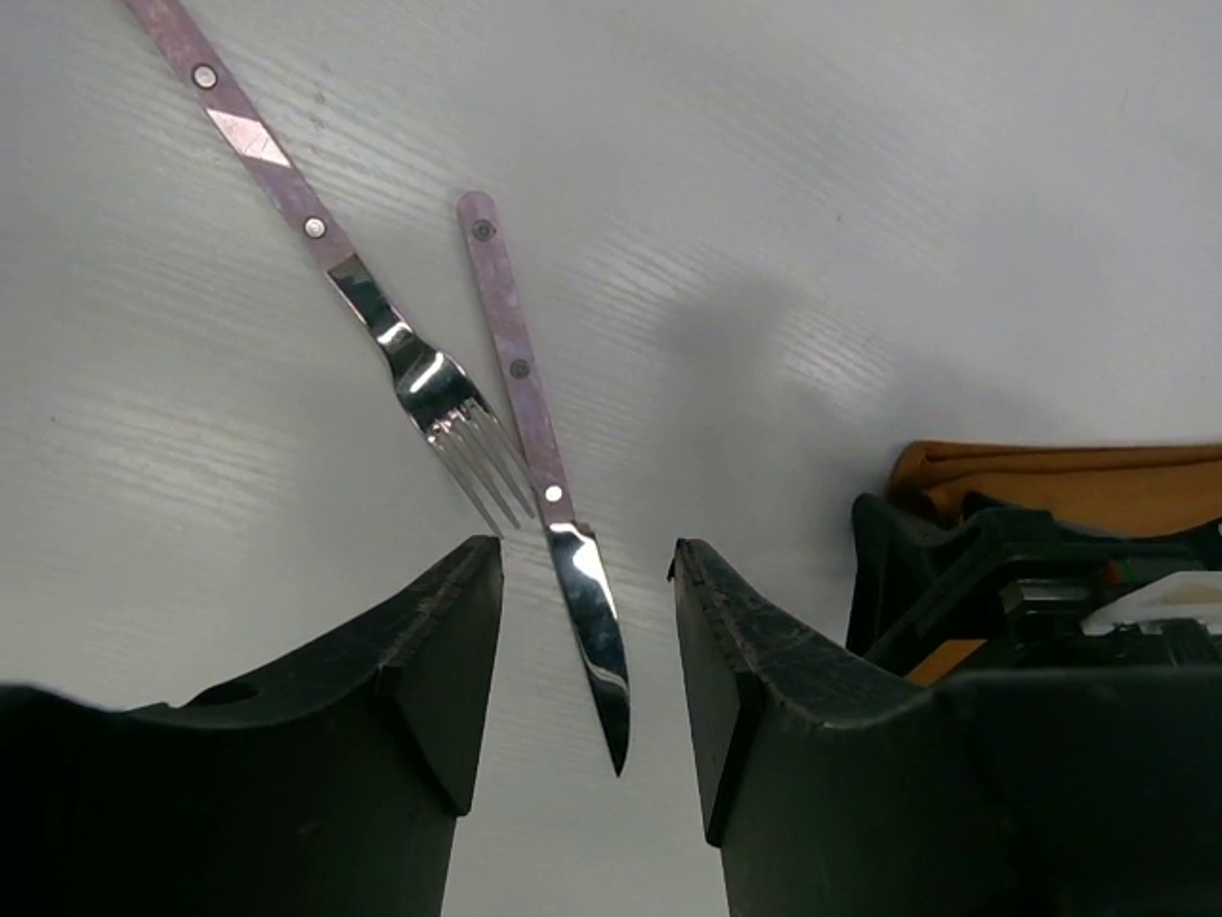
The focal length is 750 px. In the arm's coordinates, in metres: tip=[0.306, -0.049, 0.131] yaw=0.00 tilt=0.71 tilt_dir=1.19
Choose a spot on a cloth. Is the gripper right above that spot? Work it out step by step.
Cloth: pixel (1142, 491)
Where the gripper would land: (495, 437)
Gap right in the picture ~ 0.309 m
Gap up in the picture ~ -0.046 m
Picture right, in the arm's axes = (cos(yaw), sin(yaw)) = (cos(0.00), sin(0.00)) = (1.000, 0.000)
Picture up, in the arm's axes = (-sin(yaw), cos(yaw)) = (0.000, 1.000)
Move = gap right * picture right + gap up * picture up = 0.309 * (1.000, 0.000) + (-0.046) * (0.000, 1.000) = (0.309, -0.046) m
New position = tip + move = (0.306, -0.049) + (0.309, -0.046) = (0.615, -0.095) m
Length of the move = sqrt(0.309**2 + (-0.046)**2) = 0.312 m
Lined up (within 0.02 m)? 0.312 >= 0.02, so no
